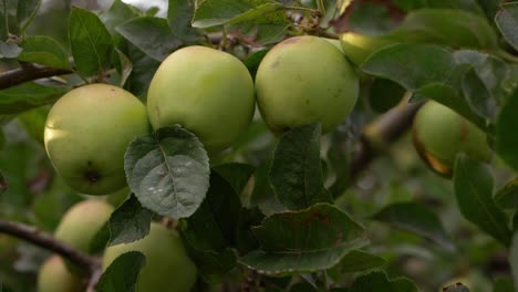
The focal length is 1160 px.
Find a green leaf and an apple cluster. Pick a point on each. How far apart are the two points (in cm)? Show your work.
Green leaf: pixel (304, 240), depth: about 72.9 cm
Apple cluster: pixel (197, 106), depth: about 72.4 cm
Difference in the image plane: about 10.8 cm
Depth difference = 72.9 - 72.4 = 0.5 cm
Straight-line distance = sqrt(difference in the image plane^2 + depth difference^2) = sqrt(10.8^2 + 0.5^2) = 10.8 cm
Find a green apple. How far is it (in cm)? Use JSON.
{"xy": [93, 136], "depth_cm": 73.6}
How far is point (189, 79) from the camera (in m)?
0.727
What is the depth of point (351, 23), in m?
0.675
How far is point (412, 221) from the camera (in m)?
0.980
